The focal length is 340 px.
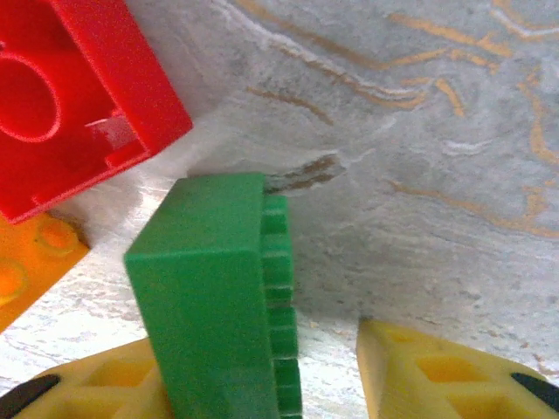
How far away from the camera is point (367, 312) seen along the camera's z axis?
0.291 feet

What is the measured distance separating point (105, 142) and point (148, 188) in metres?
0.013

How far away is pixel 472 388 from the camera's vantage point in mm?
58

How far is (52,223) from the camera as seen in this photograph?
0.258 ft

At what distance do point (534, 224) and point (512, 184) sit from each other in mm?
12

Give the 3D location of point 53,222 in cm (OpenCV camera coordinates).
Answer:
(-5.3, 0.3, 7.9)

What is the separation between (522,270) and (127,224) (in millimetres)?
95

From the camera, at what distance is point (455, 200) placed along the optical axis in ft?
0.240

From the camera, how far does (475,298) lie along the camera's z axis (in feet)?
0.275

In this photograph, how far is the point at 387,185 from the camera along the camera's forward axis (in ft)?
0.240

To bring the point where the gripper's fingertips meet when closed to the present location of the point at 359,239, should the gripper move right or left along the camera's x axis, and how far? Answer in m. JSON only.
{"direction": "right", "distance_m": 0.017}

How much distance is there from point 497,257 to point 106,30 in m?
0.089

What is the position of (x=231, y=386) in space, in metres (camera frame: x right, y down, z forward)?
(-0.009, 0.032, 0.061)

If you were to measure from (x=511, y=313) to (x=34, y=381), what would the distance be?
0.106 m

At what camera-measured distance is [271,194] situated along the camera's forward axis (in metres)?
0.076

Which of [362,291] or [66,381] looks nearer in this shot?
[66,381]

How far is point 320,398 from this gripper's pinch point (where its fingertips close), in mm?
28

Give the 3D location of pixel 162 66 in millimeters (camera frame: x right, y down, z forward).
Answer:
(-23, -28, 67)

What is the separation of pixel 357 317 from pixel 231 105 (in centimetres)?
6.2

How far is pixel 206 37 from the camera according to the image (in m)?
0.064

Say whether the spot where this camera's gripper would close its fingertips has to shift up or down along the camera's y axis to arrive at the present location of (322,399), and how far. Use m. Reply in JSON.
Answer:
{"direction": "down", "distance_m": 0.023}

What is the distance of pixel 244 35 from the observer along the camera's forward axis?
63mm

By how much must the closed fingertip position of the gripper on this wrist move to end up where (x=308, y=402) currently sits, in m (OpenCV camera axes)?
(0.008, 0.025, 0.013)
